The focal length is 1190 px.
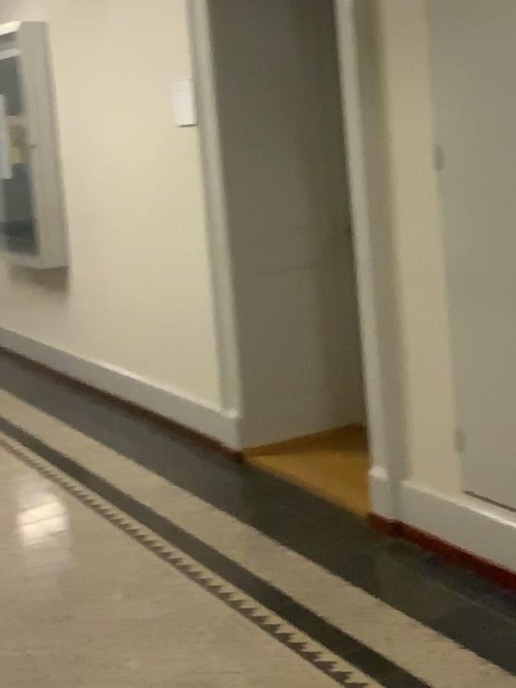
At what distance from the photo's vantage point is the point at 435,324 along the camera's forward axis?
411 cm

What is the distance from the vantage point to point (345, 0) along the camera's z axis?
4.20 meters

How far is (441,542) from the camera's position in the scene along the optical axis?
4223 mm

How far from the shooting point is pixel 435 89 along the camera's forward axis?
3.90 metres

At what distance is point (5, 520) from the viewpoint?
4.94 m

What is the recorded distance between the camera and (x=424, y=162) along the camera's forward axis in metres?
4.02

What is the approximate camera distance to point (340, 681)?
11.0 feet

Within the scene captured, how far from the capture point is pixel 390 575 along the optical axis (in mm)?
4029

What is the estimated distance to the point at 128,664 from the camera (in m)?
3.61
